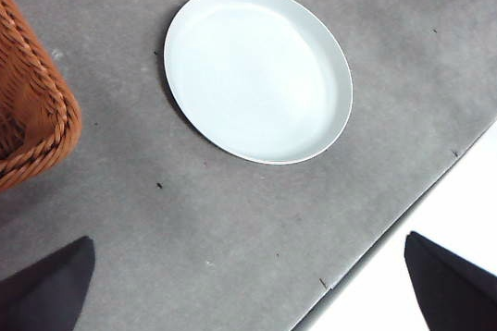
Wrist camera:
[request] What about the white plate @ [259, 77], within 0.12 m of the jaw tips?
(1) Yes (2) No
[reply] 2
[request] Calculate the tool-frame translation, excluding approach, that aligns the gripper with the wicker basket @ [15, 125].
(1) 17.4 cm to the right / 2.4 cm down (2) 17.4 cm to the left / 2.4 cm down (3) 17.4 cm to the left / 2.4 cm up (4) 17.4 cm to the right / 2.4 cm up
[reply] 2
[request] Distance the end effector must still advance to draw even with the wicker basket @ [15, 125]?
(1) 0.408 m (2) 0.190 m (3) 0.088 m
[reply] 2
